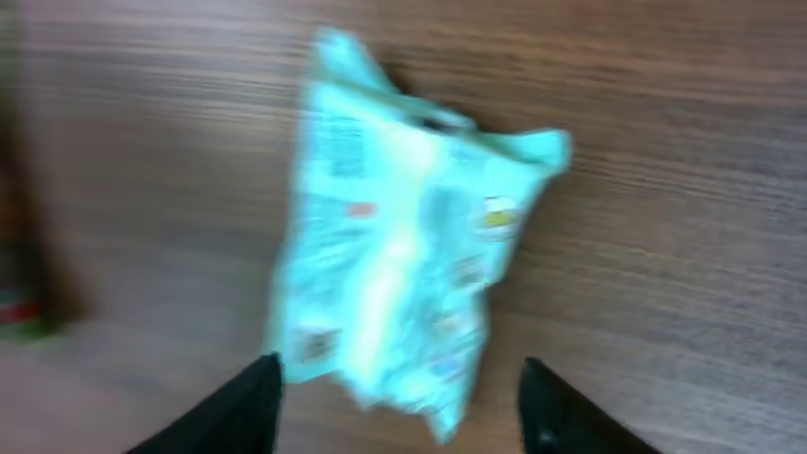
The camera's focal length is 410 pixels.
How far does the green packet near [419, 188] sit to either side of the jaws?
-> 0.005 m to the right
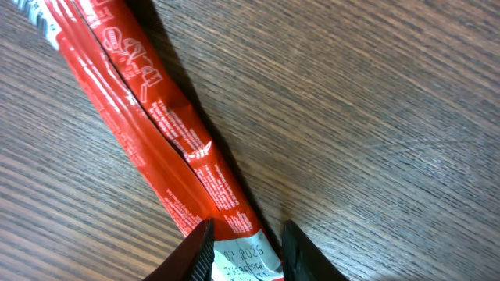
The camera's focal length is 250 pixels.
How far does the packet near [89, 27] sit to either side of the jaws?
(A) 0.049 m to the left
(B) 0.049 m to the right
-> A
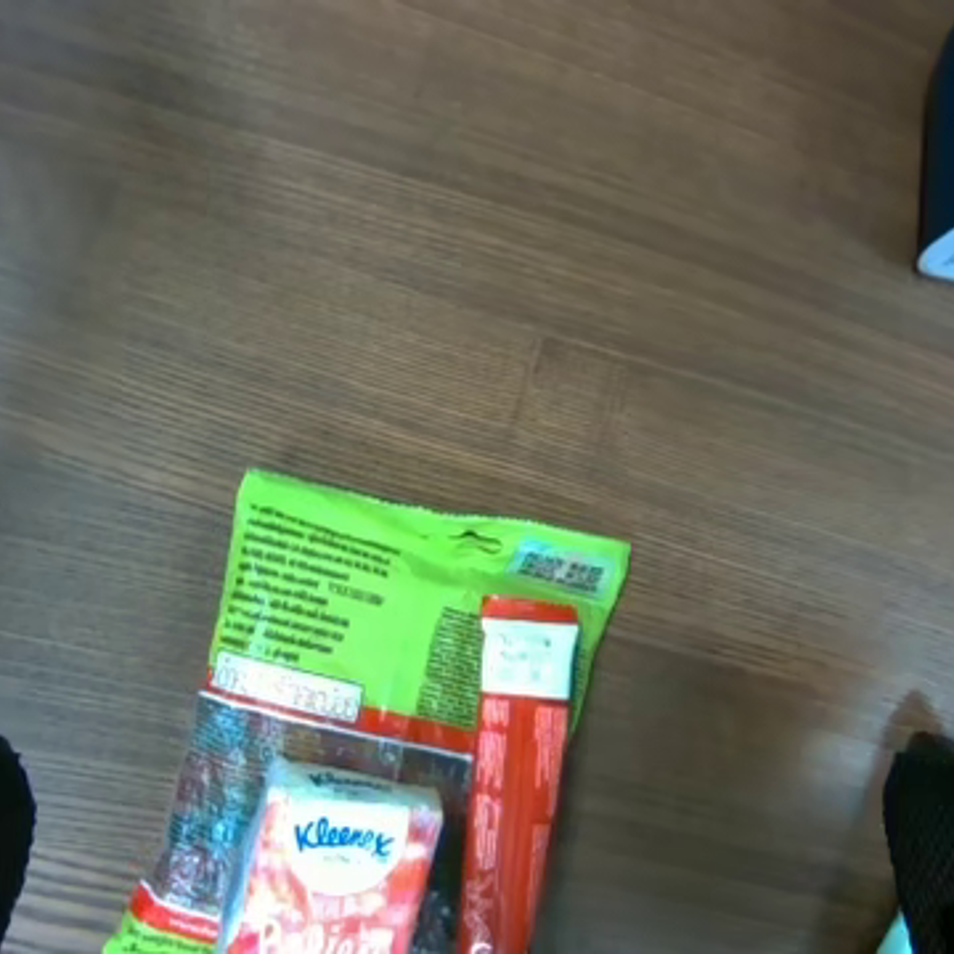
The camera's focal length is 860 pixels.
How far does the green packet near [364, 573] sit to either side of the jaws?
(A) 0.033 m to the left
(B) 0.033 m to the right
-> A
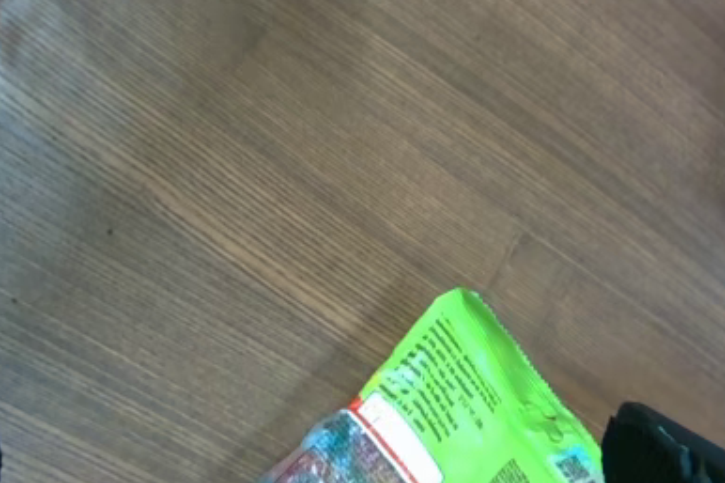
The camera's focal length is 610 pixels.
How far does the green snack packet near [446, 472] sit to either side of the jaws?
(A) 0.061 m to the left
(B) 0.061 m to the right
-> B
